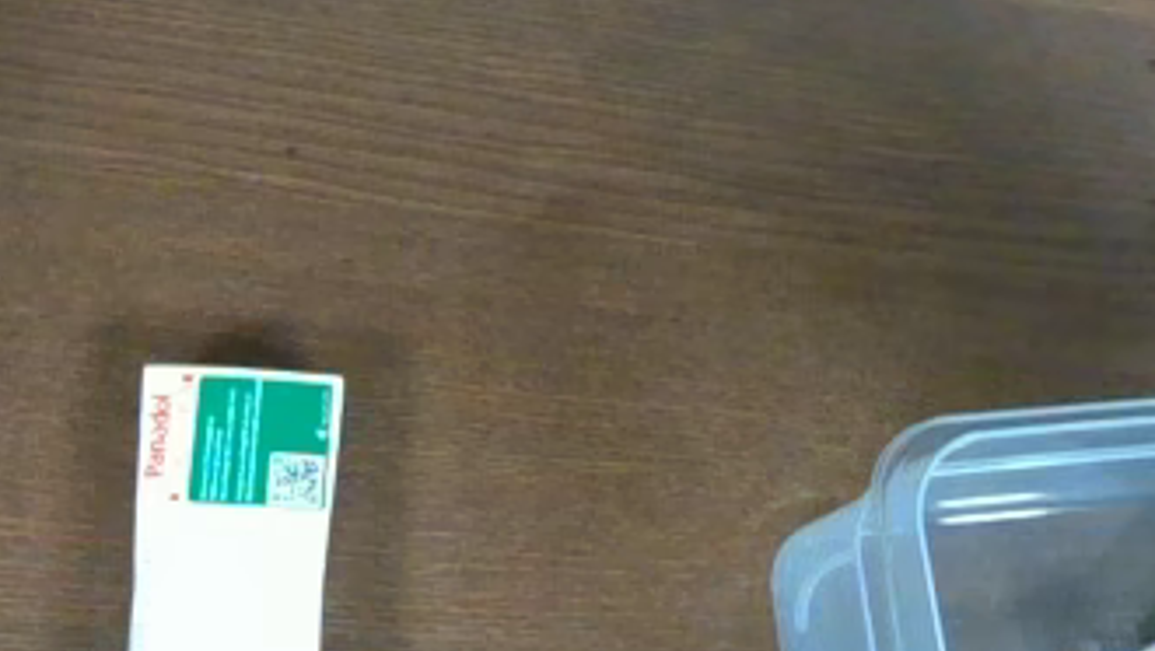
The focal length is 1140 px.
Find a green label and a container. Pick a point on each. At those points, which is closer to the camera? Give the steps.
Green label: at (264, 418), depth ~ 28.7 cm
Container: at (1058, 533), depth ~ 33.7 cm
Comparison: 28.7 < 33.7
Closer: green label
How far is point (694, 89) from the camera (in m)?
0.367
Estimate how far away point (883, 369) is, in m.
0.347
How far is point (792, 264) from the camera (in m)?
0.353
